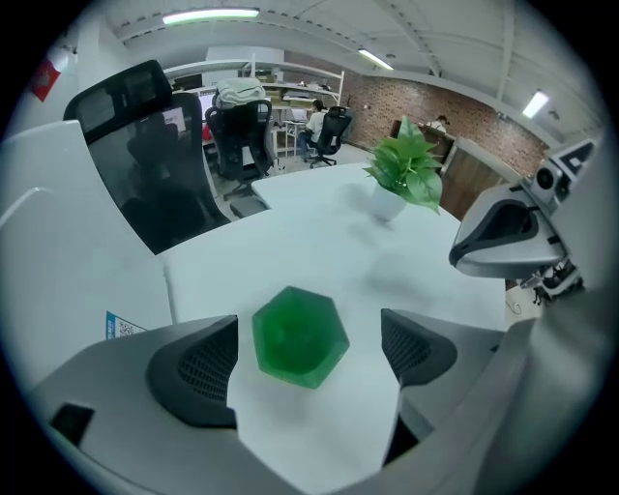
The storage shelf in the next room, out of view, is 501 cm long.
What's the distance to the surface at (362, 362) from the camera position? Answer in a sentence. Judging by eye, the surface at (362, 362) is 0.153m from the camera.
How far is the surface at (175, 270) from where the picture was taken? Tell me briefly. Measured from the camera, the surface at (175, 270) is 0.196m away.
Tell me how much more distant the surface at (191, 188) is than the white table at (318, 242). Answer in a sentence. The offset in depth of the surface at (191, 188) relative to the white table at (318, 242) is 0.085m.
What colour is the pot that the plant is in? The plant's pot is white.
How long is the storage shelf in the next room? The storage shelf in the next room is 501 cm long.
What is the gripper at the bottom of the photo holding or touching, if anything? Nothing; its jaws are open
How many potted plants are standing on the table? There is one potted plant on the table.
